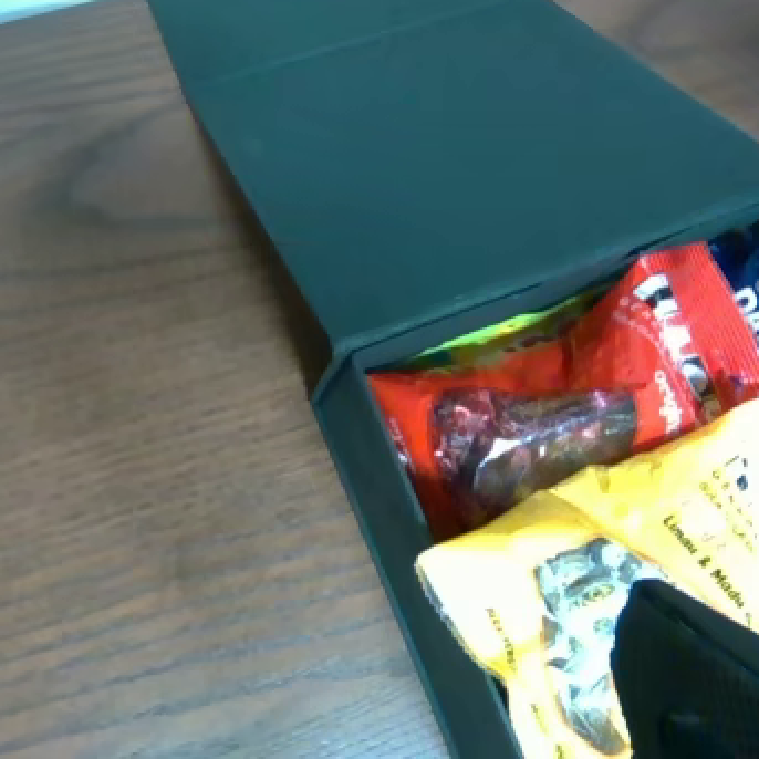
- If the end effector should aim straight at the container at [496, 162], what in-plane move is needed?
- Translate 0.09 meters to the right and 0.02 meters up.
- How far must the end effector move forward until its tips are level with the container at [496, 162]?
- Estimated 0.23 meters.
